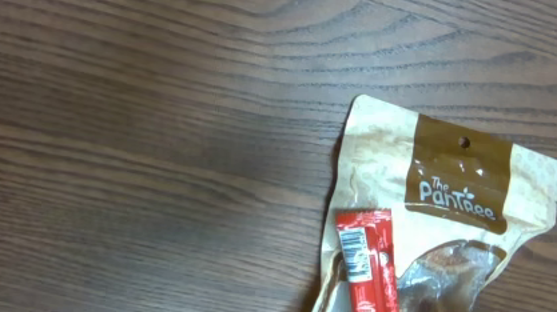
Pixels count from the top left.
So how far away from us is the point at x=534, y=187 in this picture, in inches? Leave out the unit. 10.9
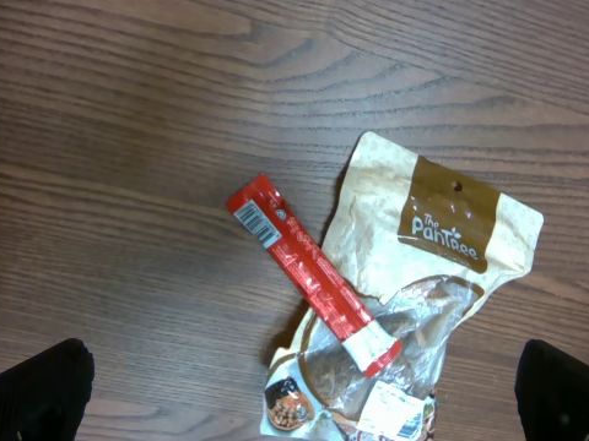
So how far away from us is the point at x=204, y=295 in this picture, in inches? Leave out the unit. 11.4
